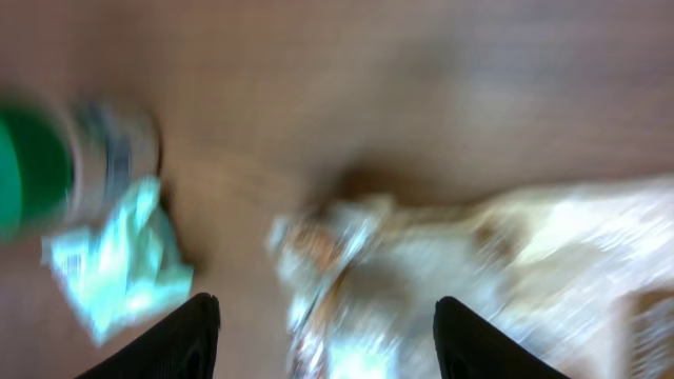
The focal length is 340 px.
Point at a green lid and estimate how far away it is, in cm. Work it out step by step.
Location: (36, 162)
Edge pixels: (36, 106), (36, 219)
Size in pixels = 219 - 106 = 113 px
Physical size ≈ 5.2 cm
Depth = focal length · physical size / size in pixels = 340 · 5.2 / 113 = 15.6 cm
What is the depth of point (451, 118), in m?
0.173
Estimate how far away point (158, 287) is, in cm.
20.4
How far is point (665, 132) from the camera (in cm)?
15.3
